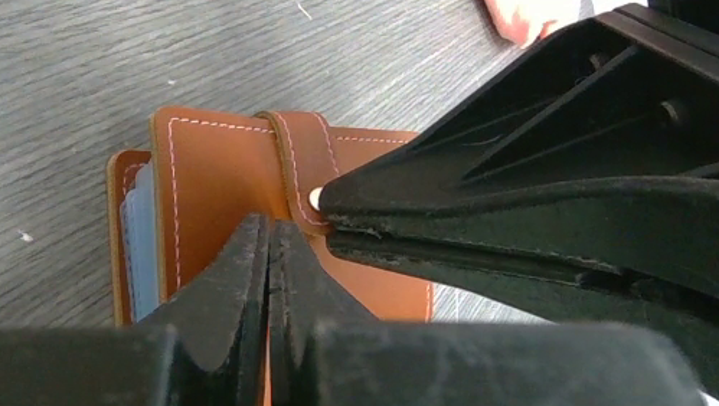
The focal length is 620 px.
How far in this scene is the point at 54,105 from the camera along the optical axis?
130mm

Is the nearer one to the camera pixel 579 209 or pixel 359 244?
pixel 579 209

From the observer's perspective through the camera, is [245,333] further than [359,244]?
No

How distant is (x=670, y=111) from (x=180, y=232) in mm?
100

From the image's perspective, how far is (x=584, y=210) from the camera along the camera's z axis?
4.36 inches

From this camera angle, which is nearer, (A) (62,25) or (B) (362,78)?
(A) (62,25)

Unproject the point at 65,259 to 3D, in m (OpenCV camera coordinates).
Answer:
(-0.064, 0.013, 0.130)

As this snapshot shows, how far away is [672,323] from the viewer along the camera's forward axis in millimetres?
112

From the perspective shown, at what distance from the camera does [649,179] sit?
0.334ft

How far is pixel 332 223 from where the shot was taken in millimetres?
158

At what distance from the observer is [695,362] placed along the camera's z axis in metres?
0.114

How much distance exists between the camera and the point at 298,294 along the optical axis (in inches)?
3.76

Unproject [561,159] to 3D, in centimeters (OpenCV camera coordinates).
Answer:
(4.1, -0.9, 13.5)

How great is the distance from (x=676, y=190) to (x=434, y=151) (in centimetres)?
6.6

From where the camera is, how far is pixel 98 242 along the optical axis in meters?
0.137

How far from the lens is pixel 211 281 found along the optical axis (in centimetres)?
10.0

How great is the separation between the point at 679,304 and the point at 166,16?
13.1 cm

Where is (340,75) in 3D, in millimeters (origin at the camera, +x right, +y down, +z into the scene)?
(-7, -46, 221)

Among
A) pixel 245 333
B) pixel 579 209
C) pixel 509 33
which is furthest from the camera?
pixel 509 33

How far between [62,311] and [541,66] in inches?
4.84

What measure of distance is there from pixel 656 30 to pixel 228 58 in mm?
107

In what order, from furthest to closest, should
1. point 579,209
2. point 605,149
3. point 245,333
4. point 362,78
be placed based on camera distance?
1. point 362,78
2. point 605,149
3. point 579,209
4. point 245,333

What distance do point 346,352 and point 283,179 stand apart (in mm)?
127
